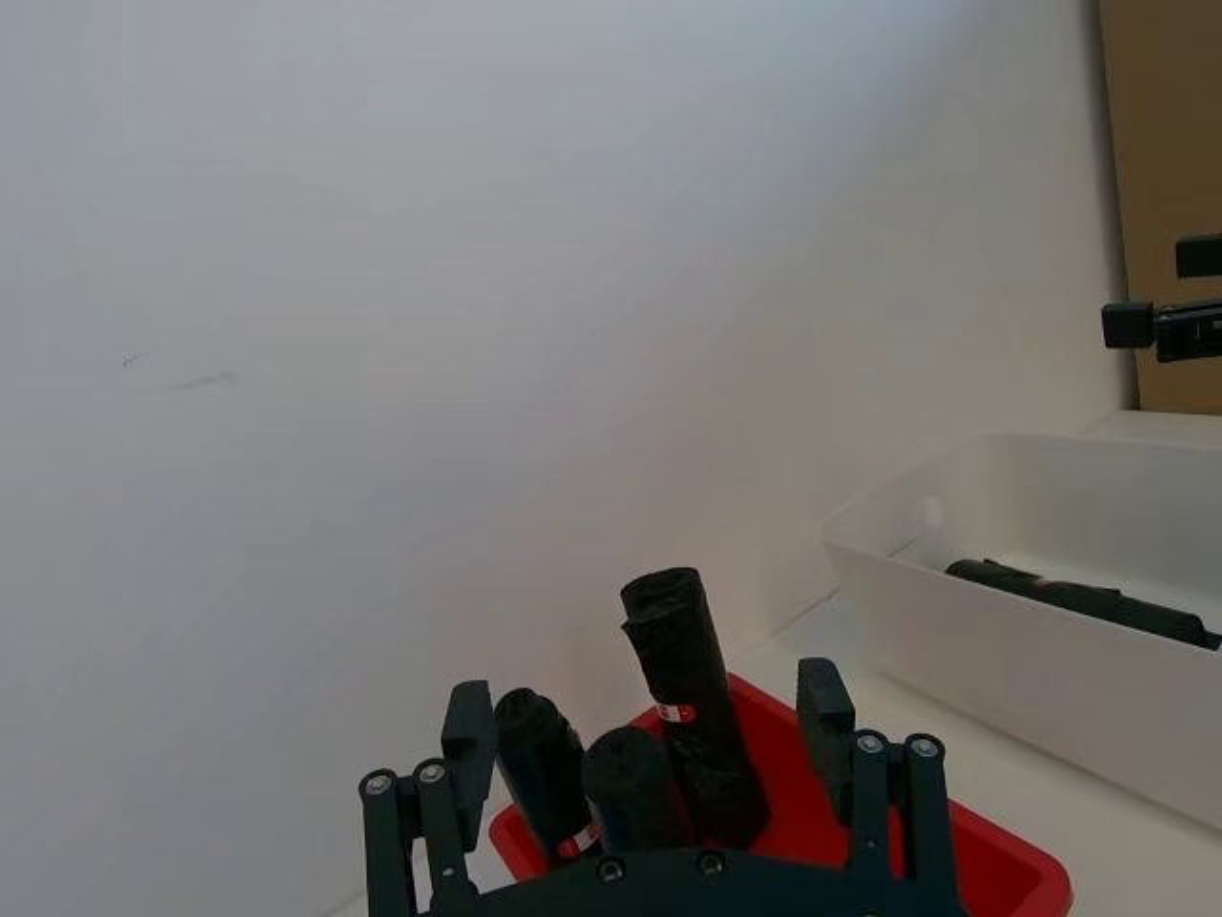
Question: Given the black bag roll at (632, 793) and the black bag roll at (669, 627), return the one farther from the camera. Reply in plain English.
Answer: The black bag roll at (669, 627), I'd say.

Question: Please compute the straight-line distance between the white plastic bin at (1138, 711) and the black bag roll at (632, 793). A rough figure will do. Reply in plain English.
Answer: Around 0.26 metres, point to point.

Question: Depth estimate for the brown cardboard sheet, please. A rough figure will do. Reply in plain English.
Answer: It's roughly 0.70 metres from the lens.

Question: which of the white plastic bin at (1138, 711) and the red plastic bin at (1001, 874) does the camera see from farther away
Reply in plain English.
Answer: That's the white plastic bin.

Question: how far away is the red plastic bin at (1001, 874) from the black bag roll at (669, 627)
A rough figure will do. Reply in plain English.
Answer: approx 0.18 metres

